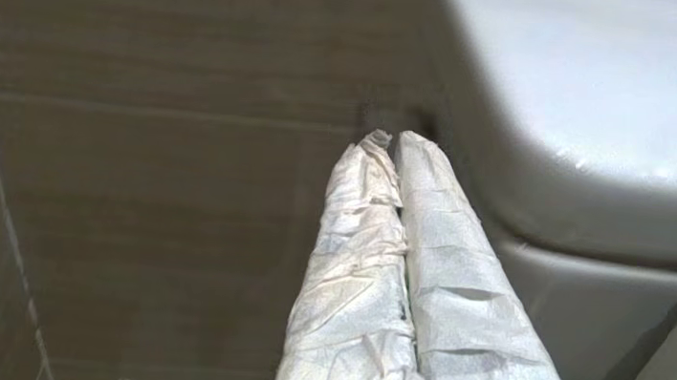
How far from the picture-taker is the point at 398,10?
45.4 cm

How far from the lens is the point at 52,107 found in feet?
1.586

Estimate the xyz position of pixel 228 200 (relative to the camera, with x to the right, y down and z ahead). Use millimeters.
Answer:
(-97, 10, 545)

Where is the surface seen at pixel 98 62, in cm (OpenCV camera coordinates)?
(-18.0, -9.6, 46.4)

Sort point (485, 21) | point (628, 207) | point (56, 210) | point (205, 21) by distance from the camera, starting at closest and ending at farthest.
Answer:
point (628, 207)
point (485, 21)
point (205, 21)
point (56, 210)

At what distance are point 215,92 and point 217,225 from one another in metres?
0.134

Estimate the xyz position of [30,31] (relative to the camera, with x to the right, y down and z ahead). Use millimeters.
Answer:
(-224, -116, 446)

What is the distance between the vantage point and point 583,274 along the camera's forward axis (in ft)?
0.652

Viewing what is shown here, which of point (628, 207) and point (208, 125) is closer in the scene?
point (628, 207)

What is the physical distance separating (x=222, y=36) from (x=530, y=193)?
32.6 centimetres

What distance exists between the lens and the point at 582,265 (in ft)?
0.652

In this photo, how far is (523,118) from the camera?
0.638 feet

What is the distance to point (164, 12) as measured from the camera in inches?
17.52

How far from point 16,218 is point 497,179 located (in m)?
0.483

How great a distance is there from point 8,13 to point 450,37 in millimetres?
339

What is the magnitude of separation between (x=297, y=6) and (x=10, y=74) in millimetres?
225

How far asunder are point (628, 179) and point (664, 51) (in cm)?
10.2

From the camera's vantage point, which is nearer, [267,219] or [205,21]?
[205,21]

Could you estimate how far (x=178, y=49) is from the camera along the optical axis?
1.513 ft

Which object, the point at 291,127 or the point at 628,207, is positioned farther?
the point at 291,127

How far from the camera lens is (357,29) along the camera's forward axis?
46.0 cm

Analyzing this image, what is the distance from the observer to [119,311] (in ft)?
2.039

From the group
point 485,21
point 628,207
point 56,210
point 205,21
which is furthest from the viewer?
point 56,210
